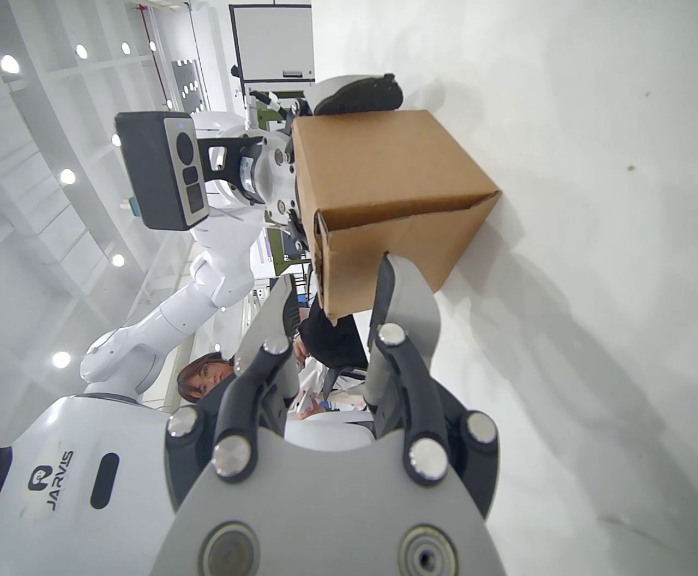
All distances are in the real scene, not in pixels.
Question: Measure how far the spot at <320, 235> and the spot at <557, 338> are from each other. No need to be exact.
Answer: 4 in

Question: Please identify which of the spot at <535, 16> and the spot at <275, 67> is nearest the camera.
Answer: the spot at <535, 16>

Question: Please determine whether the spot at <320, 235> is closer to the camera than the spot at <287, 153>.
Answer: yes

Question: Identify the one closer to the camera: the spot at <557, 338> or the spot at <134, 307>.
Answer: the spot at <557, 338>

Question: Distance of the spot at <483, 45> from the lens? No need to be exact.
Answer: 4 in

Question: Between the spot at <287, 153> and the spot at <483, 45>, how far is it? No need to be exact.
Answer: 5 in

